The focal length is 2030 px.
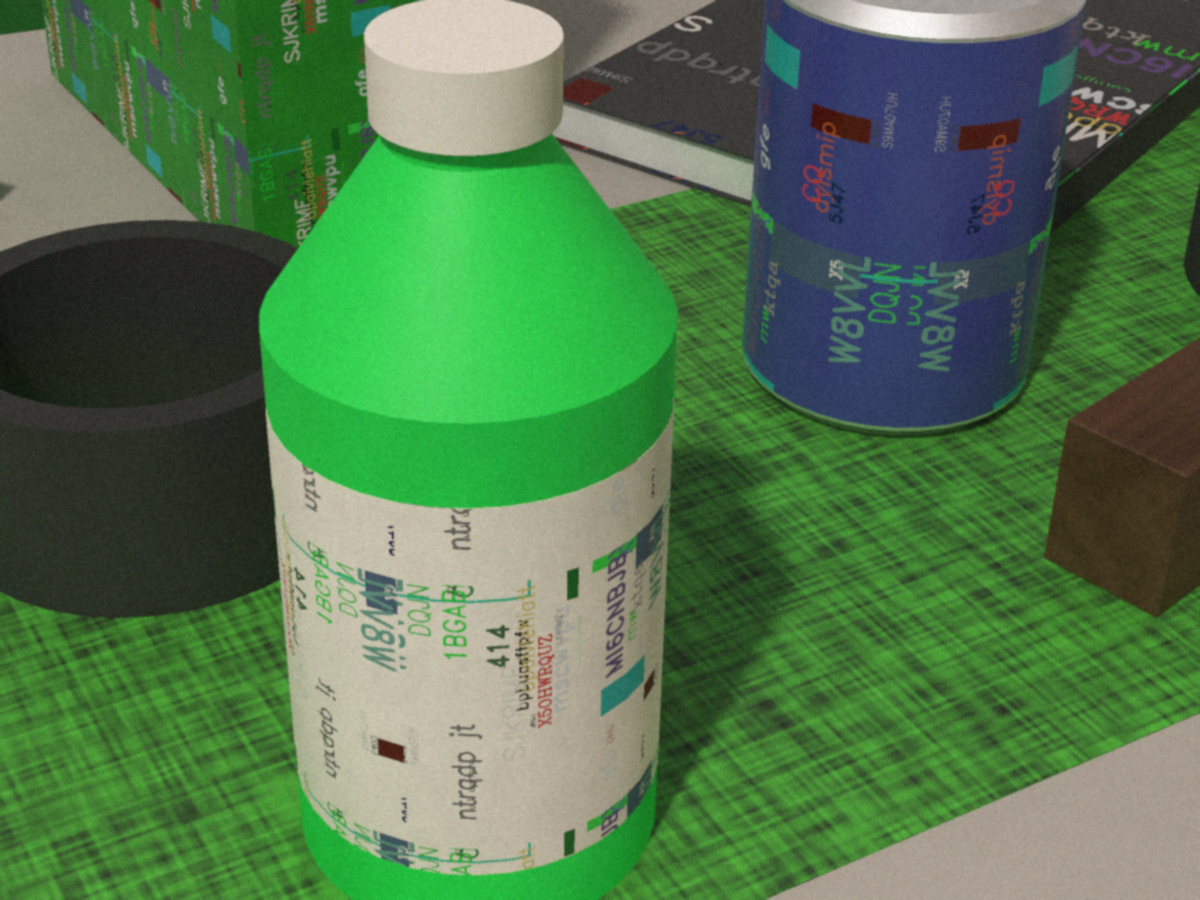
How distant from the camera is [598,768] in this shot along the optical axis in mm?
354

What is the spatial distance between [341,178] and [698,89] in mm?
134

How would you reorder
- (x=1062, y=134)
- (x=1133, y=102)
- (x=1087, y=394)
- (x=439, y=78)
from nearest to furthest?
(x=439, y=78), (x=1062, y=134), (x=1087, y=394), (x=1133, y=102)

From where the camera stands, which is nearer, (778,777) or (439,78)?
(439,78)

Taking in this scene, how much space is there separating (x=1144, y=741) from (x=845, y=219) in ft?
0.45

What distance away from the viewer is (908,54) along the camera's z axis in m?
0.45

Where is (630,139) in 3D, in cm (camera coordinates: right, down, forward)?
(0.9, -9.6, 62.6)

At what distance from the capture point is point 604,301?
315 millimetres

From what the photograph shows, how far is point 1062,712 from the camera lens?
0.42 m

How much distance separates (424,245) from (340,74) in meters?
0.25

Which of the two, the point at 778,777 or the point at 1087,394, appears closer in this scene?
the point at 778,777

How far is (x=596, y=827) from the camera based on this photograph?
36.2 centimetres

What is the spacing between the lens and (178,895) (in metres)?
0.37

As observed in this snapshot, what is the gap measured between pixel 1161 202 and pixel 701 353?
17.1 centimetres

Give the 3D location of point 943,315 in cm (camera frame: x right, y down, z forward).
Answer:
(8.1, -3.2, 48.2)

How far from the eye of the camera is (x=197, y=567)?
43.6 centimetres

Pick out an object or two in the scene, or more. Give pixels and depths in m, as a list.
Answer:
- bottle [471, 485]: 0.311 m

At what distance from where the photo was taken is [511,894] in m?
0.36
